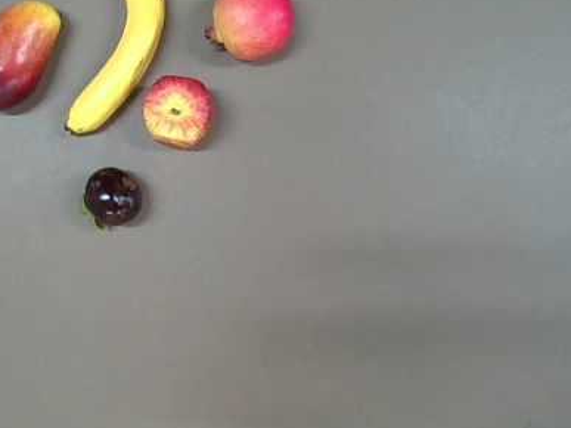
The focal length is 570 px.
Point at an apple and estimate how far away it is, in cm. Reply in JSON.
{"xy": [179, 105], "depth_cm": 55.3}
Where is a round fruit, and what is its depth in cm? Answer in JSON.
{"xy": [114, 194], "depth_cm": 57.6}
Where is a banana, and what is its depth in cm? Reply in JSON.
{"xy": [114, 83], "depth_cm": 57.8}
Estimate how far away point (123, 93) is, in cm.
58.7
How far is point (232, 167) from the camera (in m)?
0.621
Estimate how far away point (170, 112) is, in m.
0.553
